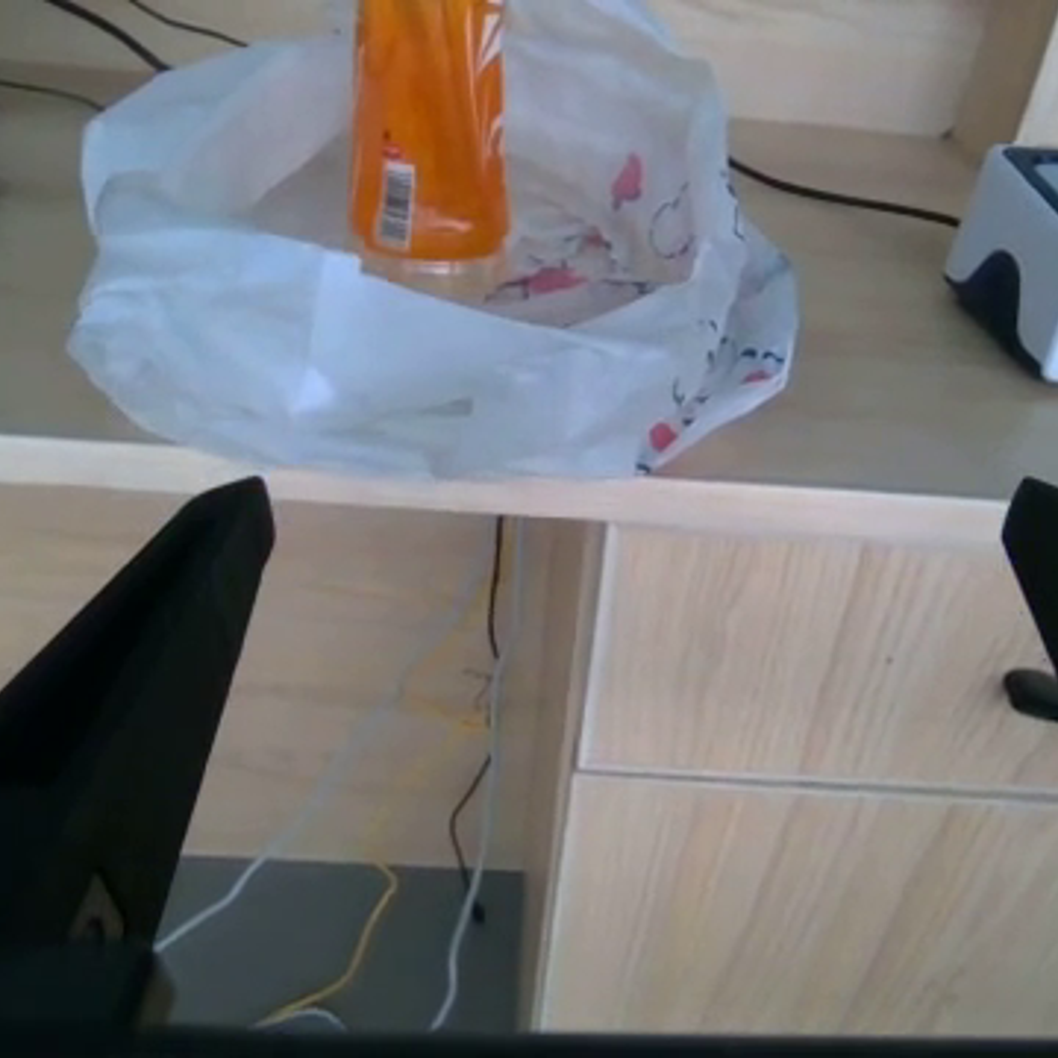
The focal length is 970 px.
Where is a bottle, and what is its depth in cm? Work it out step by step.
Position in the image: (430, 216)
Opposite edges: (354, 151), (501, 151)
Span in pixels = 501 - 354 = 147 px
Real span ≈ 6.0 cm
Depth = focal length * real span / span in pixels = 970 * 6.0 / 147 = 39.6 cm
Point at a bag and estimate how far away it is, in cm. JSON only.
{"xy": [265, 354], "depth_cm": 21.3}
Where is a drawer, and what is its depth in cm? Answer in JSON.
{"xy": [800, 659], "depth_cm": 37.1}
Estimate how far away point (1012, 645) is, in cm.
36.7
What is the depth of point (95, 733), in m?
0.083
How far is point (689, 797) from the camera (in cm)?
41.6
